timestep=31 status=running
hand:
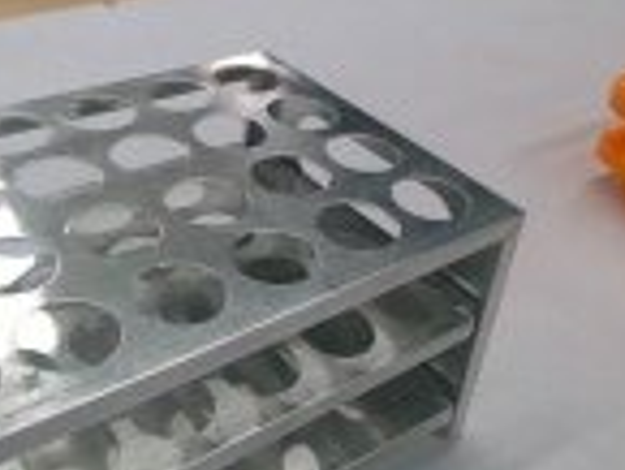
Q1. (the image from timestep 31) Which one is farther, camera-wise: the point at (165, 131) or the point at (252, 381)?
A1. The point at (165, 131).

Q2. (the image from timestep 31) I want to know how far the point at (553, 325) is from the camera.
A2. 30.8 centimeters.

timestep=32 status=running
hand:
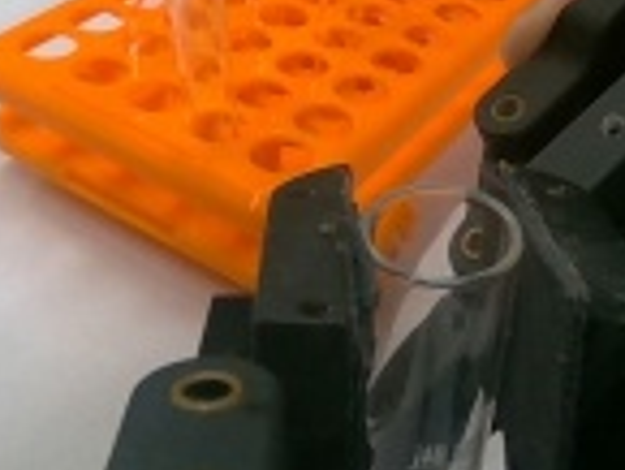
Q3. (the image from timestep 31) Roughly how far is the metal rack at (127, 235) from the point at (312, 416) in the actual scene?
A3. 5.6 centimeters.

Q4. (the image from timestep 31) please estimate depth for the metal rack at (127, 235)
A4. 19.4 centimeters.

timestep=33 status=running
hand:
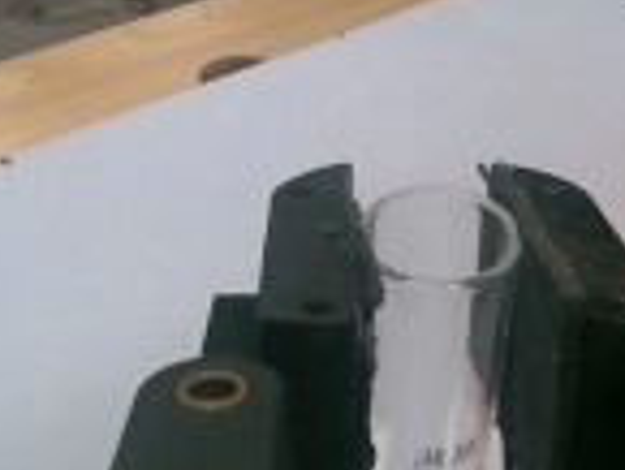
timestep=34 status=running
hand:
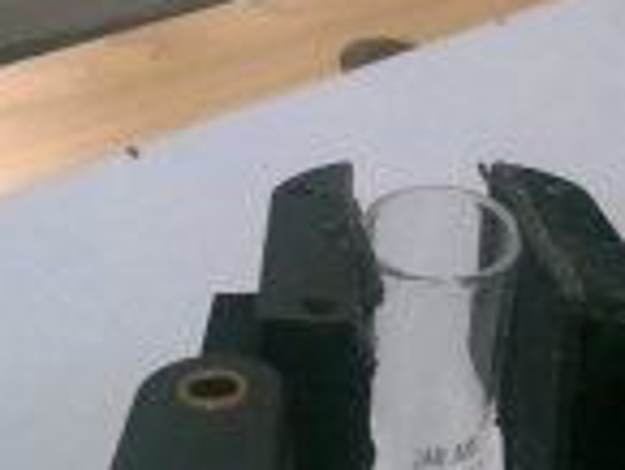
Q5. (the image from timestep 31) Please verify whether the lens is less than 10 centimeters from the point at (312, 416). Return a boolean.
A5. False

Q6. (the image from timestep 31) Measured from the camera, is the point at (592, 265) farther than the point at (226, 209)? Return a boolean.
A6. True

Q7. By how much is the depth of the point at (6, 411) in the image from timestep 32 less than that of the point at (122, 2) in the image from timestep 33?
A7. 168.8 centimeters.

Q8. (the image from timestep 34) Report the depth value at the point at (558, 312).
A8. 8.1 centimeters.

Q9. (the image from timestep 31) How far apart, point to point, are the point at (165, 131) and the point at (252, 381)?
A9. 7.1 centimeters.

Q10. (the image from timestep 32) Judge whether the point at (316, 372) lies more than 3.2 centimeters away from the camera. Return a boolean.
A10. True

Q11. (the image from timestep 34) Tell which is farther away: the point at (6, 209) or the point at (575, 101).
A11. The point at (575, 101).

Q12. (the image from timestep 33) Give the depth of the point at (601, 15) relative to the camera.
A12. 55.9 centimeters.

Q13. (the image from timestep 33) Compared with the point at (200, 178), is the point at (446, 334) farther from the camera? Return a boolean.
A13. False

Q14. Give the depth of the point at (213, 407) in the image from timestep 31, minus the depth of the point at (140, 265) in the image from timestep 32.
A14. -10.8 centimeters.

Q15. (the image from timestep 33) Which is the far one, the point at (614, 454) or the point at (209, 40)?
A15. The point at (209, 40).

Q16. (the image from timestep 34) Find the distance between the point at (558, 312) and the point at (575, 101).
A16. 34.3 centimeters.

